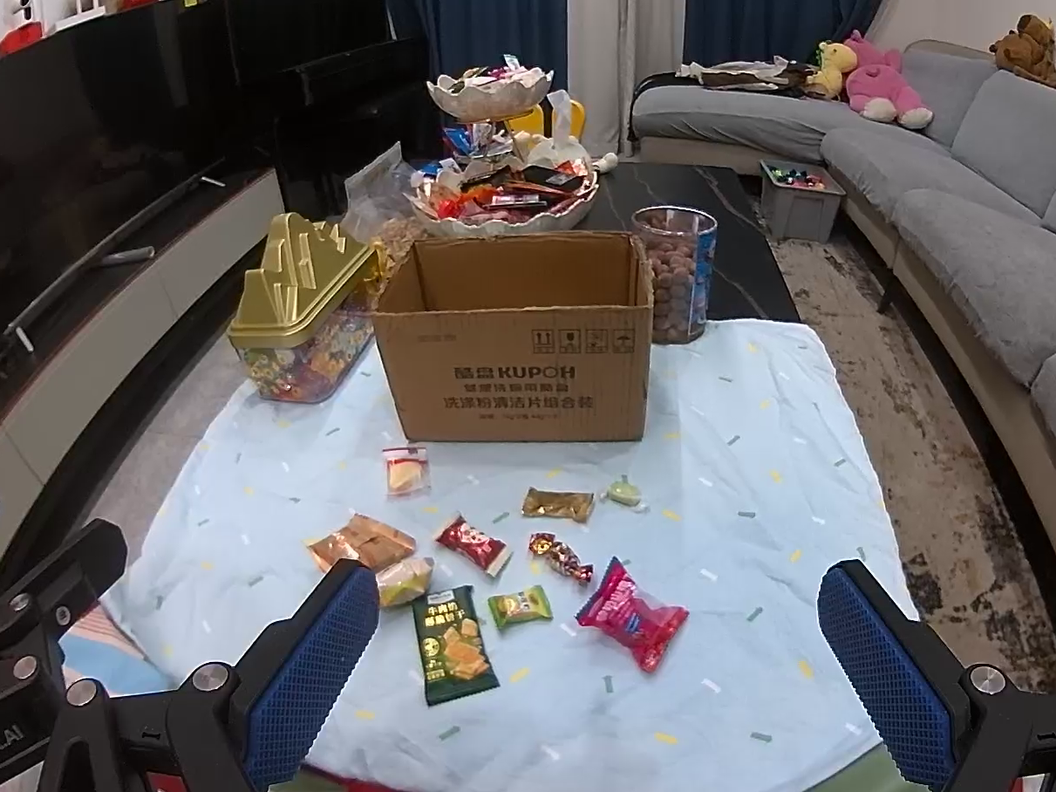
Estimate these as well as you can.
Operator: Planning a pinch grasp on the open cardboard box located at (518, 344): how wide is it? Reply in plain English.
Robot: The open cardboard box located at (518, 344): about 23.1 cm.
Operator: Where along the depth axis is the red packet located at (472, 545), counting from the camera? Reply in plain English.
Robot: Roughly 40.7 cm.
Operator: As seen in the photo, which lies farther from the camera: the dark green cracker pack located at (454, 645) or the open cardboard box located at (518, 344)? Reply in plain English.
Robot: The open cardboard box is the farther one.
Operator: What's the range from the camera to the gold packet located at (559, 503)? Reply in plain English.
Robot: Roughly 45.1 cm from the viewpoint.
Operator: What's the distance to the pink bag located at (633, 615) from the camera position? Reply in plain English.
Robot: Its depth is about 34.5 cm.
